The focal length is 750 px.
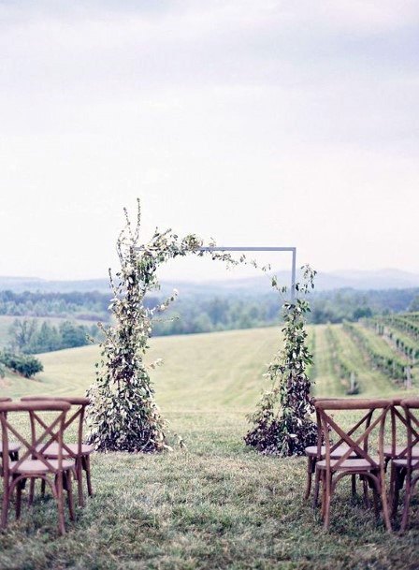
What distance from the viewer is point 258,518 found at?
6254mm

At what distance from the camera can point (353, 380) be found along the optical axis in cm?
3681

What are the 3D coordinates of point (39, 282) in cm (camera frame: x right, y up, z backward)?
(-507, 8, -2250)

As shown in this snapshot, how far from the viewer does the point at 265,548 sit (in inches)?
217

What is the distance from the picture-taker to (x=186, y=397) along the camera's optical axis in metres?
43.8

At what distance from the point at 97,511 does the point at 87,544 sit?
0.75m

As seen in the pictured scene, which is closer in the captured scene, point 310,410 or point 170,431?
point 310,410

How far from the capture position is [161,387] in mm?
48094

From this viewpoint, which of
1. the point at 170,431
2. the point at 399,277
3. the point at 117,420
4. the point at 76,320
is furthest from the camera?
the point at 399,277

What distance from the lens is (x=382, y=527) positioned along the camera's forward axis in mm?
6055

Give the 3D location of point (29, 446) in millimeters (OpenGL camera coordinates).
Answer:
(-1396, -1255, -5836)

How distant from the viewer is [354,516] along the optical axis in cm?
634

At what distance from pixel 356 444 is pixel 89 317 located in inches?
584

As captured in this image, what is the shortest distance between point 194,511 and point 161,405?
24317mm

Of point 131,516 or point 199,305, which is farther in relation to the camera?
point 199,305

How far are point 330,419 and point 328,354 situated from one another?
4397 cm

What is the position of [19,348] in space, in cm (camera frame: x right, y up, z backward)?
(-606, -202, -2395)

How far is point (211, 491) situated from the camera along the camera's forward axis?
706cm

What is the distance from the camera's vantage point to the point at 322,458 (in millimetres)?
6477

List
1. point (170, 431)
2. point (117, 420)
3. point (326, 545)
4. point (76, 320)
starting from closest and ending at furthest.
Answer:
point (326, 545), point (117, 420), point (170, 431), point (76, 320)

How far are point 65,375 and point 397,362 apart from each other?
1575cm

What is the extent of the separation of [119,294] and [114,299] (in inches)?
4.3

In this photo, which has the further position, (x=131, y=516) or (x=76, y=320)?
(x=76, y=320)
